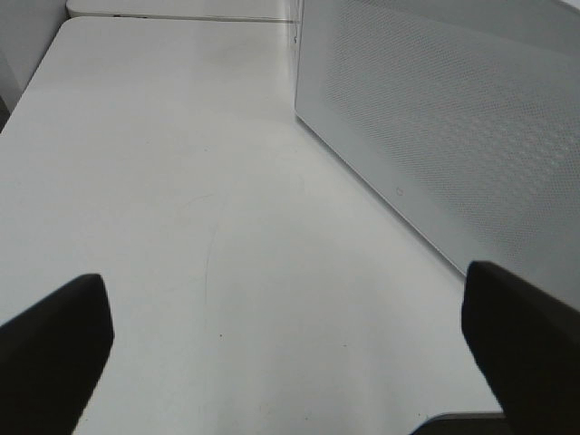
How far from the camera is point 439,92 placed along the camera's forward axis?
34.2 centimetres

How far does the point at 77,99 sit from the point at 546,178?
52.1 centimetres

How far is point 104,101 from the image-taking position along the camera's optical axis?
565 millimetres

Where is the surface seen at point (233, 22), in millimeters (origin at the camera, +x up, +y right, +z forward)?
(278, -87, 712)

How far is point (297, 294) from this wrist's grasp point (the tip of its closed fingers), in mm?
275

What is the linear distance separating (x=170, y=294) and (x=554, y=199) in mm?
300

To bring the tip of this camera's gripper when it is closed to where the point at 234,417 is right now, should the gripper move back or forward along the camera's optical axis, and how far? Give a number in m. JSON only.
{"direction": "forward", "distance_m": 0.201}

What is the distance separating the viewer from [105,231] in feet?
1.406

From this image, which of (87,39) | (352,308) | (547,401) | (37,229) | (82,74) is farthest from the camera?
(87,39)

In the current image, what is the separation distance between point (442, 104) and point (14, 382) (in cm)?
32.8

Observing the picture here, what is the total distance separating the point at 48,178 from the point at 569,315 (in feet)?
1.616

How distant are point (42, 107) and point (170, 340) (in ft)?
1.182

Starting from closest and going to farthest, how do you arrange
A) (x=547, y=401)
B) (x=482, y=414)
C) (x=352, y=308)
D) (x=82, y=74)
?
(x=547, y=401), (x=482, y=414), (x=352, y=308), (x=82, y=74)

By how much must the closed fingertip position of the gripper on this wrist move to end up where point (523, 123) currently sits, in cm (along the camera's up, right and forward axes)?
(7.9, 15.2, 17.0)

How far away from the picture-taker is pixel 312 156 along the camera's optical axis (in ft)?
1.671

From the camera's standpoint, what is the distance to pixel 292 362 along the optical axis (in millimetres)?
351

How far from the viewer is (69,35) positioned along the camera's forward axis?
66.5 centimetres

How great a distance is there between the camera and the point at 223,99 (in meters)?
0.576

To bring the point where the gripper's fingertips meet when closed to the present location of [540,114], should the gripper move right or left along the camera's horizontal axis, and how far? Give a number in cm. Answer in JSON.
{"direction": "right", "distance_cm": 15.6}

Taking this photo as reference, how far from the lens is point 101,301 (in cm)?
11.7

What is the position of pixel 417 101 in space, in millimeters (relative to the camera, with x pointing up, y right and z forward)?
(78, 105, 366)

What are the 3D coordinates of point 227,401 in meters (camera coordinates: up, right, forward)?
(-0.148, -0.045, 0.329)

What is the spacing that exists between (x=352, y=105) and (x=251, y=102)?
0.172 m

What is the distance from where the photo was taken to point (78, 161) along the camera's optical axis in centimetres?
49.1

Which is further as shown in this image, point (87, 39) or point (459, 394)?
point (87, 39)

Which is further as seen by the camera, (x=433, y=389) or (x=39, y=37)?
(x=39, y=37)

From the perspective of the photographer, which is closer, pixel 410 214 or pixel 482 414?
pixel 482 414
